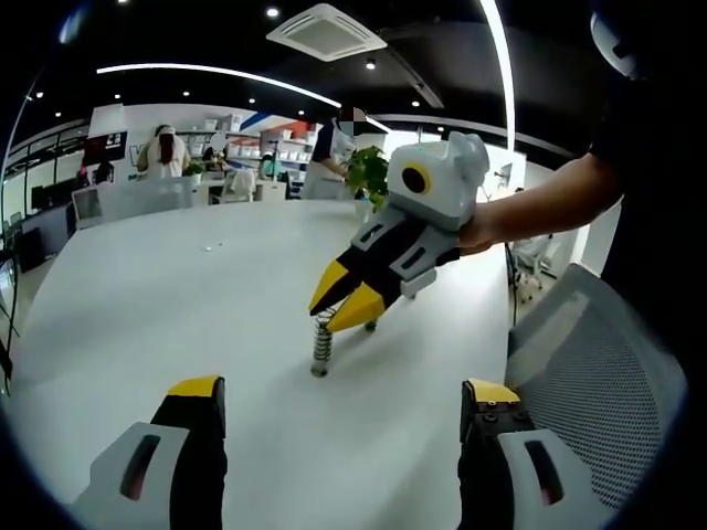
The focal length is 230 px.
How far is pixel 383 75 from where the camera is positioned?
314.0 centimetres

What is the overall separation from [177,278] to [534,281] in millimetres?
4863

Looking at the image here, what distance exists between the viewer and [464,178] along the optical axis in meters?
0.159

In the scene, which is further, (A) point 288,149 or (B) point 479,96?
(A) point 288,149

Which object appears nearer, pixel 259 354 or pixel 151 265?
pixel 259 354

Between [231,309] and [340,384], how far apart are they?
0.176 metres

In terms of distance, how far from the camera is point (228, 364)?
0.646ft

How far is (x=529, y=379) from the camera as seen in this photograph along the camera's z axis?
21.8 cm

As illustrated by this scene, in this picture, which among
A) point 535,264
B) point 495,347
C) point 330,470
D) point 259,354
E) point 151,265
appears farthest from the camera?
point 535,264

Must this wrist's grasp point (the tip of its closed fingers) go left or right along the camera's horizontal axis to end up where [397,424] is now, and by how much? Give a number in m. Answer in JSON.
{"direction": "right", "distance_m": 0.037}

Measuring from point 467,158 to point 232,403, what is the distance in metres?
0.278

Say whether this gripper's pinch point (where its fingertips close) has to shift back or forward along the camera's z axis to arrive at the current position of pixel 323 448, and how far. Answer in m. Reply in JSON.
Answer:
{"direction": "forward", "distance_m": 0.024}

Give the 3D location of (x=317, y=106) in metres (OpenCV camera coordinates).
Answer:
(-0.788, -4.112, 4.614)

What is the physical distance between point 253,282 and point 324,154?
141.3cm

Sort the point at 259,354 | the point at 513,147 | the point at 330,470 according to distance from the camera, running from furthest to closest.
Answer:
the point at 513,147 → the point at 259,354 → the point at 330,470

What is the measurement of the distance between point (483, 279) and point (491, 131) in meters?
5.130

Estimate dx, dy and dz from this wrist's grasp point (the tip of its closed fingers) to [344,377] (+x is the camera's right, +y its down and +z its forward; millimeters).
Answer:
(-9, 42, 99)

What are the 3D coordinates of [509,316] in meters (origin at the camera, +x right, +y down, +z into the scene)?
(0.317, 0.083, 0.380)

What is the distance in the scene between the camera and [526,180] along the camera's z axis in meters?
3.653

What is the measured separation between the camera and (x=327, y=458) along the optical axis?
13.2 centimetres

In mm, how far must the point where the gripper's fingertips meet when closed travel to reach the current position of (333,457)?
80

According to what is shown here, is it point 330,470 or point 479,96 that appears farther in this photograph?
point 479,96

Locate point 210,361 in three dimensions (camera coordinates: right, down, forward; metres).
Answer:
(-0.140, 0.087, 0.193)

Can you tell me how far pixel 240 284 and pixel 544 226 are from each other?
441 millimetres

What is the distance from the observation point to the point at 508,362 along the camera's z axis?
1.006 feet

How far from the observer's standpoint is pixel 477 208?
21.6 cm

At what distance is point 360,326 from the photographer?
0.300 meters
